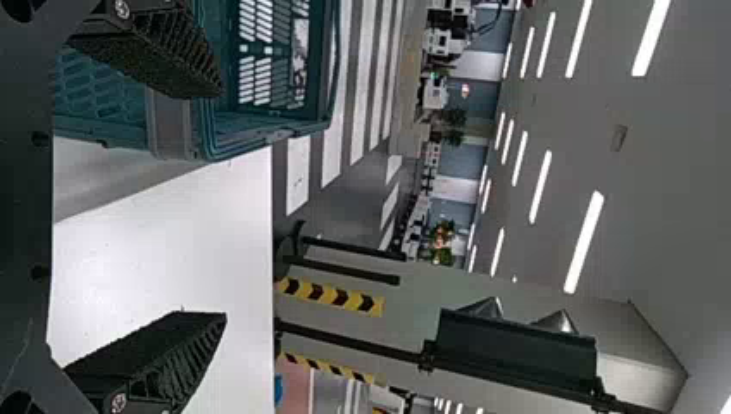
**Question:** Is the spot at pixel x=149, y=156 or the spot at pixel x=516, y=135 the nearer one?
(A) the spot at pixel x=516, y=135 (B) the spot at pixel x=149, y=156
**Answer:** (B) the spot at pixel x=149, y=156

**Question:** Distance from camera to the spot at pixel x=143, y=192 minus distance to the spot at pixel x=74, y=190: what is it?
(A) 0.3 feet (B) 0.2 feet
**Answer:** (A) 0.3 feet

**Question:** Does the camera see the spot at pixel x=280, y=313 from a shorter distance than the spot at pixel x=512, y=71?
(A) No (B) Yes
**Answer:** (B) Yes

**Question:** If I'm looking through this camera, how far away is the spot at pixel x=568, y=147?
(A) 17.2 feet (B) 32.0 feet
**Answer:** (A) 17.2 feet

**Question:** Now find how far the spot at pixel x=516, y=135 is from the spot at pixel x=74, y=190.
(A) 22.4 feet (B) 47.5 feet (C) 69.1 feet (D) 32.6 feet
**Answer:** (D) 32.6 feet

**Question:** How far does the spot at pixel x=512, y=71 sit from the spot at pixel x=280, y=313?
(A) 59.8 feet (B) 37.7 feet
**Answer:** (B) 37.7 feet

